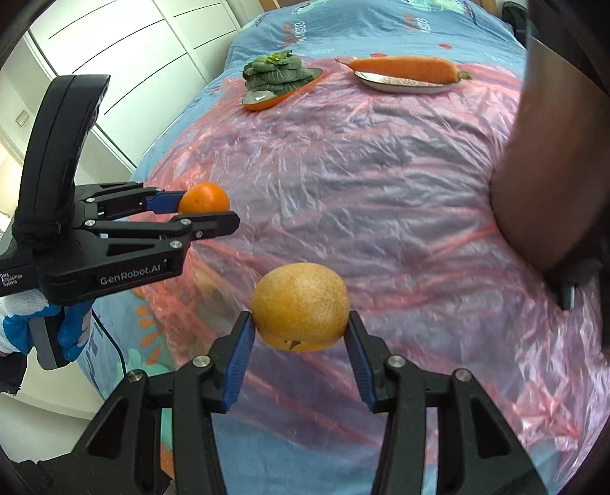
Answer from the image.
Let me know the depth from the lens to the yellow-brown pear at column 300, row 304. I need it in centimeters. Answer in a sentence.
The yellow-brown pear at column 300, row 304 sits 9.7 cm from the camera.
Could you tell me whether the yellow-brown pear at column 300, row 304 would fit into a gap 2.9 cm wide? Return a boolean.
False
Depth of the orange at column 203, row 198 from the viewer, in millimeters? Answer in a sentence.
Measured from the camera, the orange at column 203, row 198 is 155 mm away.
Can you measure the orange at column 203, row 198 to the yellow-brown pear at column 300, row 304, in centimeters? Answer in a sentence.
Between the orange at column 203, row 198 and the yellow-brown pear at column 300, row 304, the distance is 10.9 cm.
